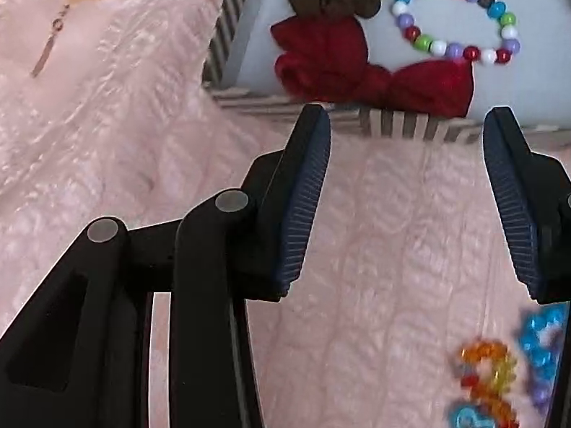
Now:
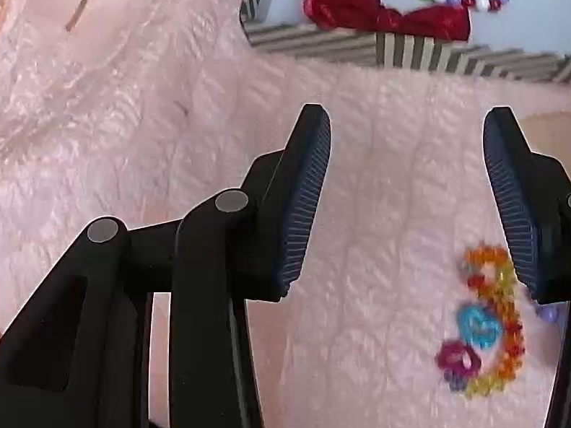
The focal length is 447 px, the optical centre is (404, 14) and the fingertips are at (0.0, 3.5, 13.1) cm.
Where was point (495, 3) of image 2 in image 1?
[503, 54]
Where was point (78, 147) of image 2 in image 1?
[40, 220]
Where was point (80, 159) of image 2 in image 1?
[43, 232]
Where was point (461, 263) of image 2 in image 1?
[455, 360]
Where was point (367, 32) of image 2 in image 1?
[348, 105]
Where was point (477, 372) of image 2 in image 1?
out of view
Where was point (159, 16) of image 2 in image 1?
[121, 71]
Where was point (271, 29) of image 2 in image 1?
[239, 96]
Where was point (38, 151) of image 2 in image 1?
[3, 220]
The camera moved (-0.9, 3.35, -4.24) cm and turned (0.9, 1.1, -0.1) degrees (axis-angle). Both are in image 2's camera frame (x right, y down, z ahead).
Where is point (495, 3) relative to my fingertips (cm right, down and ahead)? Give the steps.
Same point in image 1: (503, 54)
Lens distortion: small
Corrected for the turn = (503, 54) rotated by (-0.9, -1.1, 0.1) degrees = (494, 61)
Parallax in y = 61 - 3 = 58 px
Pixels from centre = 61 - 14 = 47 px
Depth = (focal length · move down - pixels from centre · move ahead) / parallax = (447 · 3.35 - 47 · (-4.24)) / 58 = (1497.45 - (-199.28)) / 58 = 1696.73 / 58 = 29.3 cm
Right of the camera ≈ 6.1 cm
Down from the camera ≈ -0.8 cm
Offset = (right, down, depth) - fingertips = (6.1, -0.8, 29.3) - (0.0, 3.5, 13.1) = (6.1, -4.3, 16.2) cm
Between the fingers? no
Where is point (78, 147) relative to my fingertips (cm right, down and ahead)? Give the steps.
Same point in image 1: (40, 220)
Lens distortion: too large to triangulate
Depth ≈ 18.8 cm
Right of the camera ≈ -17.8 cm
Down from the camera ≈ 7.3 cm
Offset = (right, down, depth) - fingertips = (-17.8, 7.3, 18.8) - (0.0, 3.5, 13.1) = (-17.8, 3.8, 5.7) cm
Between the fingers? no
